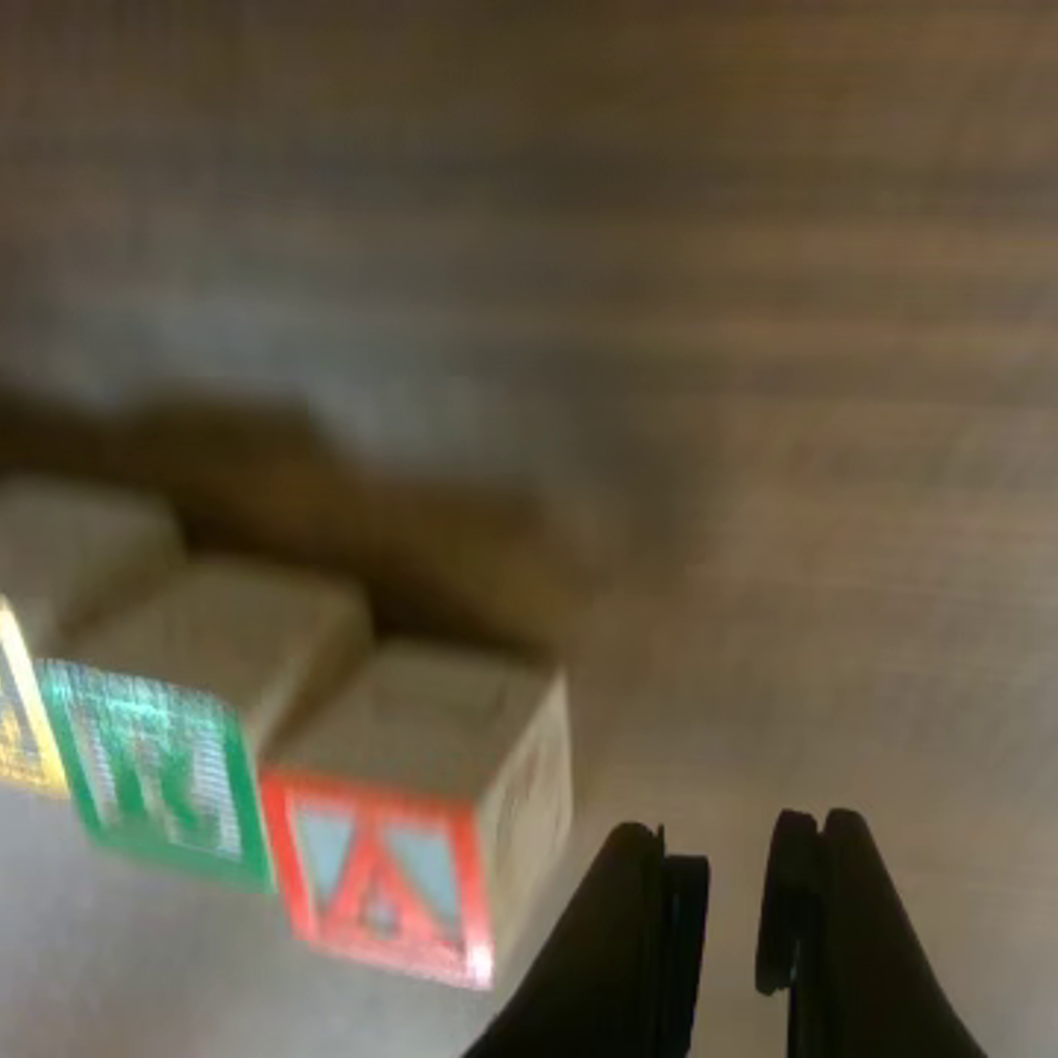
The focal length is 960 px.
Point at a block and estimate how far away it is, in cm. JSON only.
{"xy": [177, 686], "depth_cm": 11.4}
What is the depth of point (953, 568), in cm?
11.4
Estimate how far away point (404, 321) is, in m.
0.118
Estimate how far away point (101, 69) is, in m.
0.113
